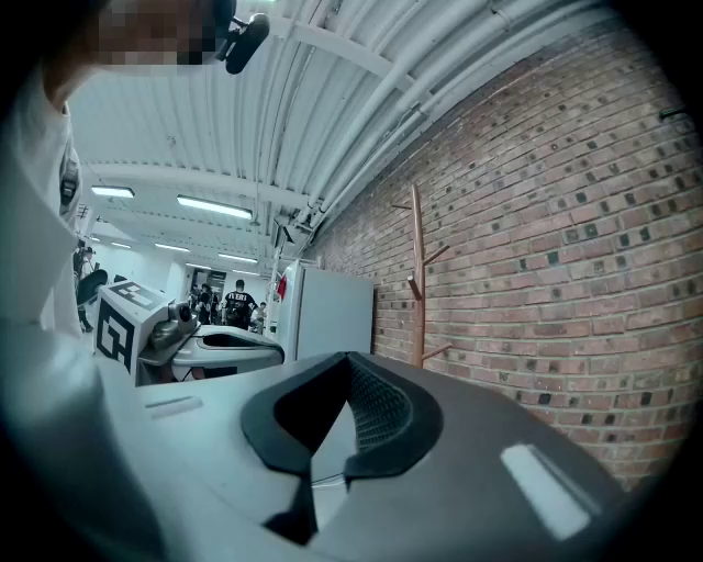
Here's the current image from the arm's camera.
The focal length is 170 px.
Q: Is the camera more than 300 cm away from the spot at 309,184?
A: nope
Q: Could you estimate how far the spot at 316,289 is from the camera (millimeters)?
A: around 909 mm
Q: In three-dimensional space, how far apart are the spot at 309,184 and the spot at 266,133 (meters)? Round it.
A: around 0.90 m
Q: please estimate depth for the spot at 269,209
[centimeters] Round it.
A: around 265 cm
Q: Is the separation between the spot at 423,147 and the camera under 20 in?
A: nope
